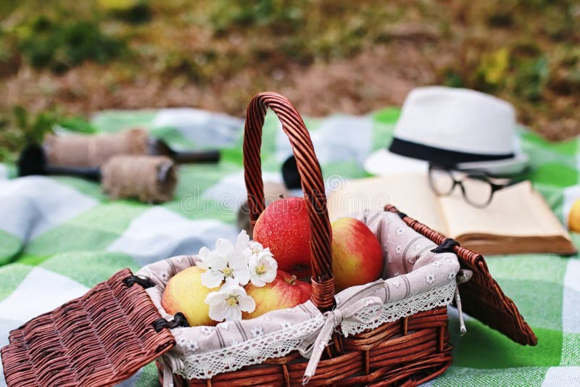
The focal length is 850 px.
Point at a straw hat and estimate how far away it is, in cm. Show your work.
Position in the image: (452, 134)
Edge pixels: (367, 157), (514, 130)
Size in the image = sqrt((514 - 367)^2 + (157 - 130)^2) = 149 px
True size: about 23.5 cm
Distance from the camera = focal length * true size / size in the image = 850 * 23.5 / 149 = 134.1 cm
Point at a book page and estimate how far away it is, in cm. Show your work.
Position in the image: (503, 214)
Edge pixels: (442, 210), (557, 219)
Size in the image = sqrt((557 - 442)^2 + (219 - 210)^2) = 115 px
True size: about 16.0 cm
Distance from the camera = focal length * true size / size in the image = 850 * 16.0 / 115 = 118.3 cm
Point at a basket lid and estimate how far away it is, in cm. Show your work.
Position in the image: (481, 290)
Edge pixels: (389, 204), (530, 343)
Size in the image = sqrt((530 - 389)^2 + (343 - 204)^2) = 198 px
True size: about 21.3 cm
Distance from the camera = focal length * true size / size in the image = 850 * 21.3 / 198 = 91.4 cm
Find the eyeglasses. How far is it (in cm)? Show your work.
Position in the image: (467, 183)
Edge pixels: (429, 177), (518, 182)
Size in the image = sqrt((518 - 429)^2 + (182 - 177)^2) = 89 px
True size: about 13.3 cm
Distance from the camera = focal length * true size / size in the image = 850 * 13.3 / 89 = 127.0 cm
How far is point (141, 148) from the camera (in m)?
1.421
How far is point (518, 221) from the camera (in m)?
1.175
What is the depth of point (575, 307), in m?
1.017
